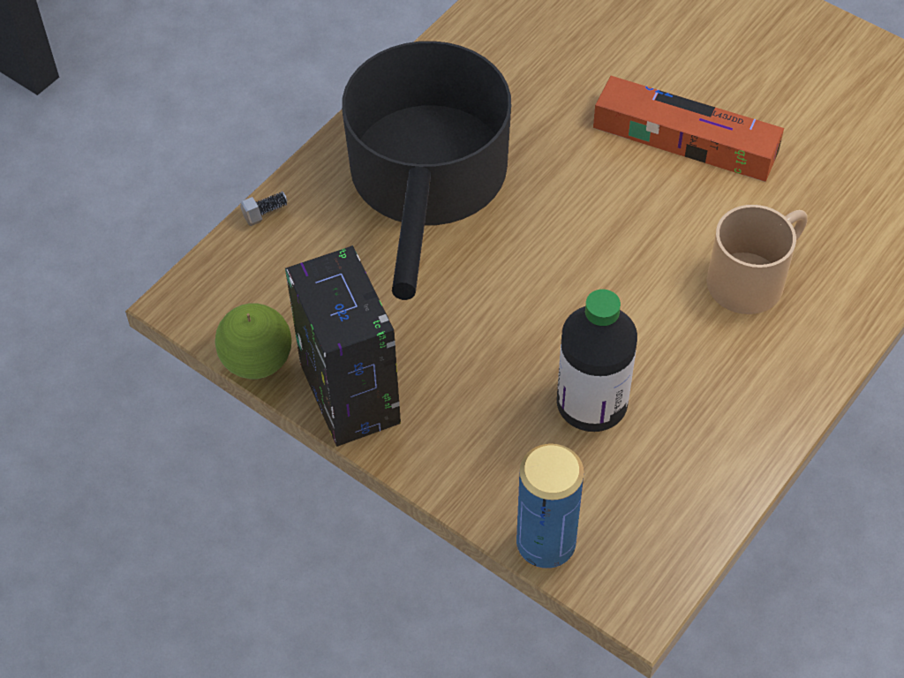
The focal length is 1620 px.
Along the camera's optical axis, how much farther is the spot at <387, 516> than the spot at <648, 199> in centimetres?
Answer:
81
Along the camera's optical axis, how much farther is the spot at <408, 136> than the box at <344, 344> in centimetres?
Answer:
33
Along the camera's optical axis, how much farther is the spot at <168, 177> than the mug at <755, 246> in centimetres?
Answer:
125
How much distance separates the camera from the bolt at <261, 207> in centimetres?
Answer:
165
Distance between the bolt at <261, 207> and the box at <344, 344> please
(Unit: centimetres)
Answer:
32
